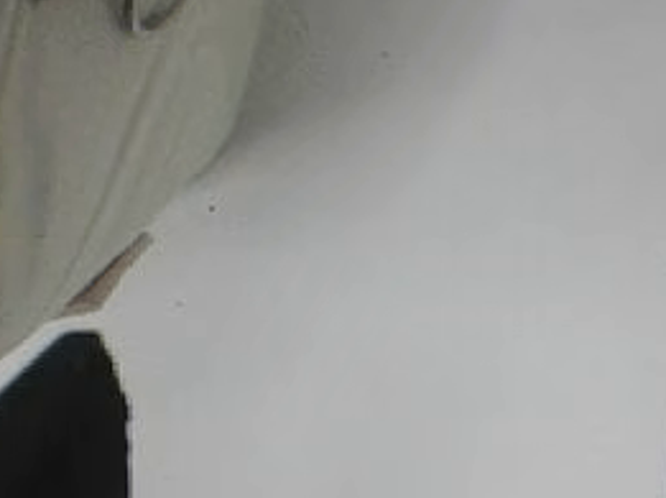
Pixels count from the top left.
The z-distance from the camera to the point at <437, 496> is 31.4 cm.
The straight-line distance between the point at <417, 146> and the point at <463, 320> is 4.3 cm.
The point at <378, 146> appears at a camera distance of 28.8 cm.
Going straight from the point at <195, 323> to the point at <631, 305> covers 10.9 cm.
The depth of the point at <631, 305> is 28.1 cm.
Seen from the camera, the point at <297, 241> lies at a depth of 30.3 cm.
